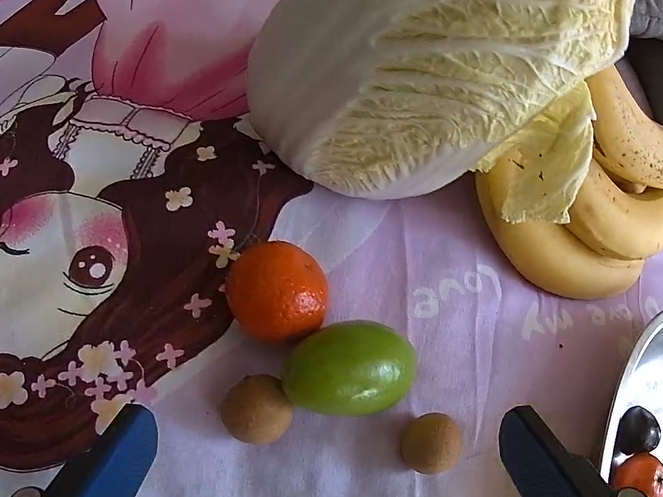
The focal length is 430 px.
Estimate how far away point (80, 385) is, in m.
0.145
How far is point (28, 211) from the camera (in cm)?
16.0
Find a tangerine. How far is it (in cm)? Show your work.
Position in the image: (275, 290)
Endpoints: (228, 302), (326, 278)
Apparent size = √((326 - 228)² + (302 - 278)²) = 101 px
True size ≈ 3.8 cm
Distance = focal length · true size / apparent size = 430 · 3.8 / 101 = 16.2 cm
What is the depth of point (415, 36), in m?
0.107
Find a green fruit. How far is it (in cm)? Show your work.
Position in the image: (352, 369)
Endpoints: (349, 321), (349, 415)
Apparent size = 415 - 321 = 94 px
True size ≈ 3.4 cm
Distance = focal length · true size / apparent size = 430 · 3.4 / 94 = 15.6 cm
